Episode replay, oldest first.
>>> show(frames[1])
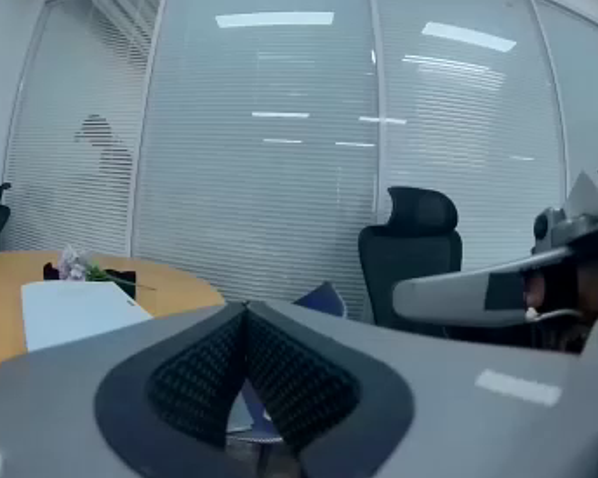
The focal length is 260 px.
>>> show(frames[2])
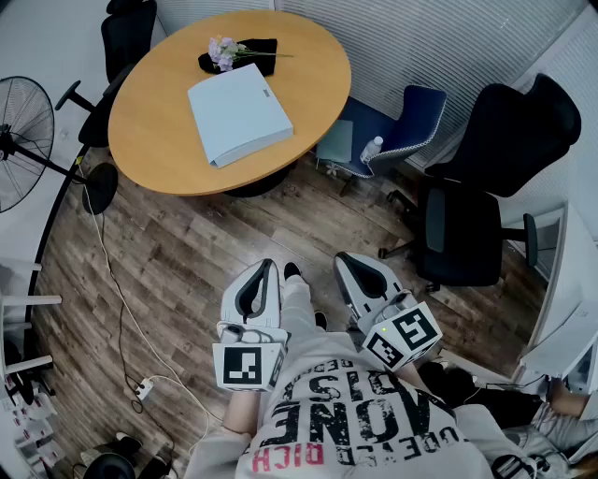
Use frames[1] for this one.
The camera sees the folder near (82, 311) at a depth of 43.3 centimeters.
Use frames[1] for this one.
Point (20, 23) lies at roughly 75.8 centimeters from the camera.
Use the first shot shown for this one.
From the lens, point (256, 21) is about 95.9 centimeters away.
